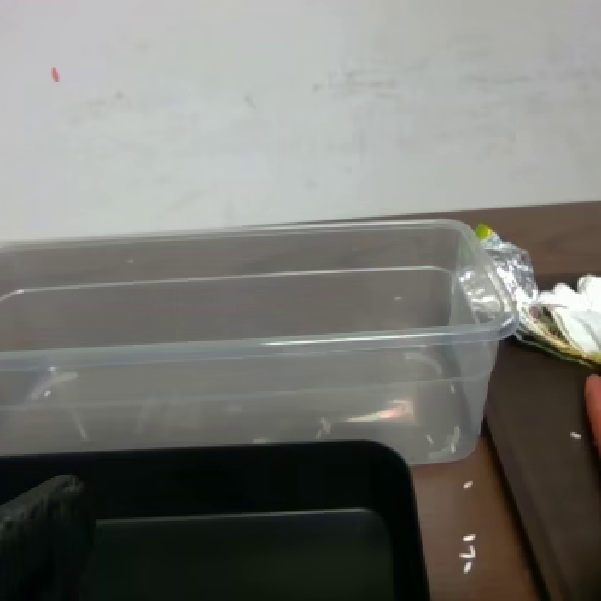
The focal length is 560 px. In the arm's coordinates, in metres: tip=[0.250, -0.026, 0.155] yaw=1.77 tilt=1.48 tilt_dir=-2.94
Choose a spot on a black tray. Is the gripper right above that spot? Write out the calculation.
Black tray: at (246, 528)
Spot straight below the gripper: below the picture
Gap right in the picture ≈ -0.056 m
Gap up in the picture ≈ 0.115 m
Picture right, in the arm's axes = (cos(yaw), sin(yaw)) = (cos(1.77), sin(1.77)) = (-0.198, 0.980)
Picture up, in the arm's axes = (-sin(yaw), cos(yaw)) = (-0.980, -0.198)
Move = gap right * picture right + gap up * picture up = -0.056 * (-0.198, 0.980) + 0.115 * (-0.980, -0.198) = (-0.102, -0.078) m
Goal = tip + move = (0.250, -0.026) + (-0.102, -0.078) = (0.148, -0.104) m
Distance to move = sqrt((-0.102)^2 + (-0.078)^2) = 0.128 m
Lined up (within 0.02 m)? 0.128 >= 0.02, so no
